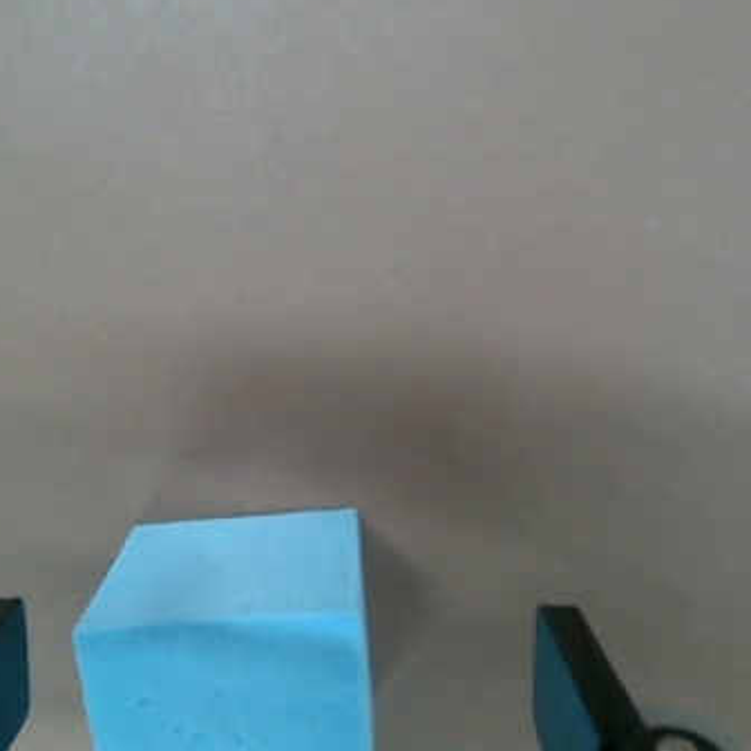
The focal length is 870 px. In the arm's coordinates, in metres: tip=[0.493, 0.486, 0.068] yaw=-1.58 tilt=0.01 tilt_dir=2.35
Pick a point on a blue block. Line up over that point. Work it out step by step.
Blue block: pixel (229, 676)
Spot straight below the gripper: (305, 493)
Offset right in the image ≈ -0.013 m
Offset up in the image ≈ -0.017 m
Image right, in the arm's axes = (cos(yaw), sin(yaw)) = (cos(-1.58), sin(-1.58)) = (-0.009, -1.000)
Image up, in the arm's axes = (-sin(yaw), cos(yaw)) = (1.000, -0.009)
Move = offset right × image right + offset up × image up = -0.013 × (-0.009, -1.000) + (-0.017) × (1.000, -0.009) = (-0.017, 0.013) m
Target = tip + move = (0.493, 0.486) + (-0.017, 0.013) = (0.476, 0.499) m
Length of the move = √((-0.017)² + 0.013²) = 0.021 m
Lined up to begin with (within 0.02 m)? 0.021 ≥ 0.02, so no
